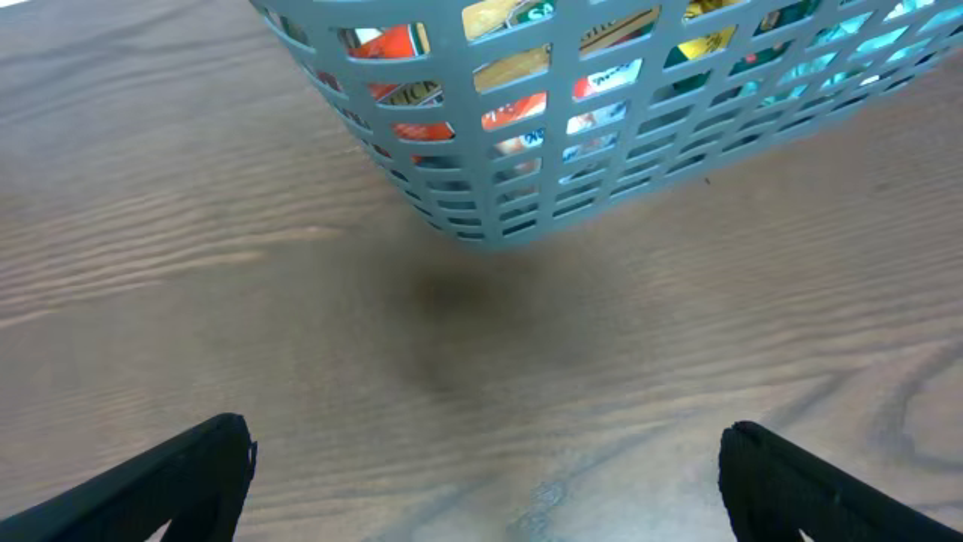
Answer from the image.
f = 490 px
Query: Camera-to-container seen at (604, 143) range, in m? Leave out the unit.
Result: 0.228
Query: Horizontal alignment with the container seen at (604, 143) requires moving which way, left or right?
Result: right
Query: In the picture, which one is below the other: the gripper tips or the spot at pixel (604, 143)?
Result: the gripper tips
